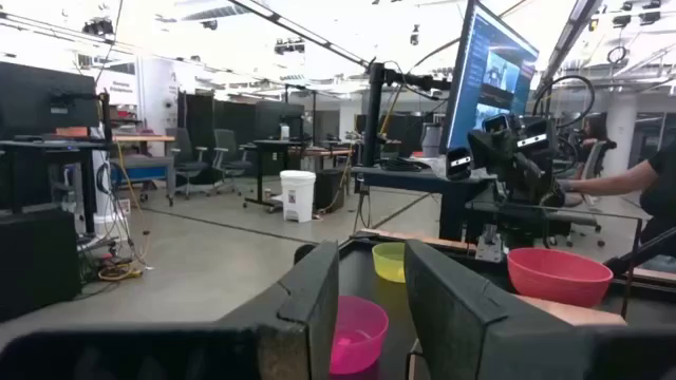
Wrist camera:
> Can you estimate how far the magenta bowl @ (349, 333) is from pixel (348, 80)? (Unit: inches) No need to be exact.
217 inches
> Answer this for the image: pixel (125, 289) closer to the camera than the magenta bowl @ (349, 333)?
no
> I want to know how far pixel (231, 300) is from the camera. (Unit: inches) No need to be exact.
88 inches
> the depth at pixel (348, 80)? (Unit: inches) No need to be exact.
221 inches
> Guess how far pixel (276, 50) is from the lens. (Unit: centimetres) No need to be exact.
557 centimetres
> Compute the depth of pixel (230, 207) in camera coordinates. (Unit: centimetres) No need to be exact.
473 centimetres
